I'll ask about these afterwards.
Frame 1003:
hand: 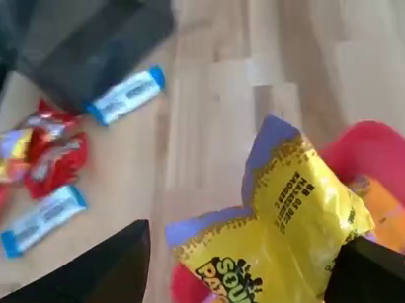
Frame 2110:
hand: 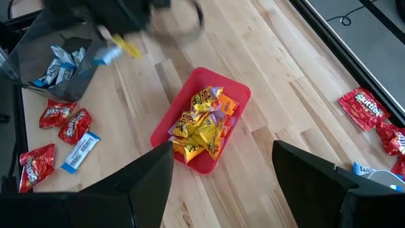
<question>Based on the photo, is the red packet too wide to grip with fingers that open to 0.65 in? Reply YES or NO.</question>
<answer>YES</answer>
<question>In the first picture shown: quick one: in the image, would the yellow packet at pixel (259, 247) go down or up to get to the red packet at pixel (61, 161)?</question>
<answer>up</answer>
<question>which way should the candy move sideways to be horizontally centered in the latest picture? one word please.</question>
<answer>right</answer>
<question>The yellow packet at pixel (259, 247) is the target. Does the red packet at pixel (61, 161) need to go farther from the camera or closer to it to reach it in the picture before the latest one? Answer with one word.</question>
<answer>closer</answer>
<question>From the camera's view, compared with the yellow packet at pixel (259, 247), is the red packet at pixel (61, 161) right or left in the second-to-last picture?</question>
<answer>left</answer>
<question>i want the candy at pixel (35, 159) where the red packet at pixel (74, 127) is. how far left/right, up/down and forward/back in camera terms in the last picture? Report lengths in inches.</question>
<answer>right by 2.7 in, up by 2.5 in, forward by 0.7 in</answer>
